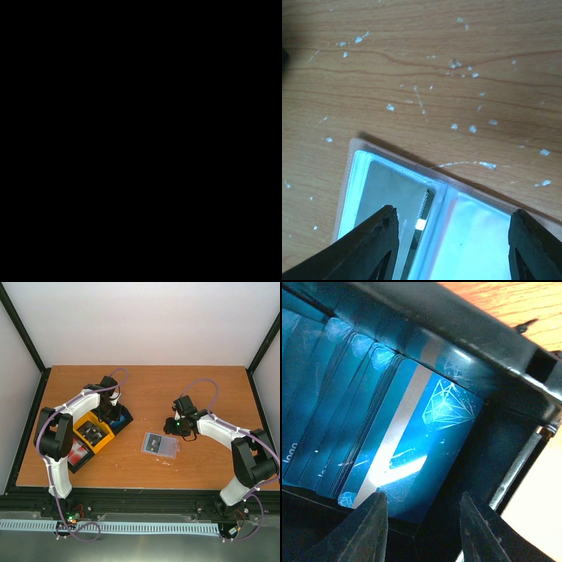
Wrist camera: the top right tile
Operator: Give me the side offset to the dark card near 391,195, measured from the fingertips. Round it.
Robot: left by 0.05 m
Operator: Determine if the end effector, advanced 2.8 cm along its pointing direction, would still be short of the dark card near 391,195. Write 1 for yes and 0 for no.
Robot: 1
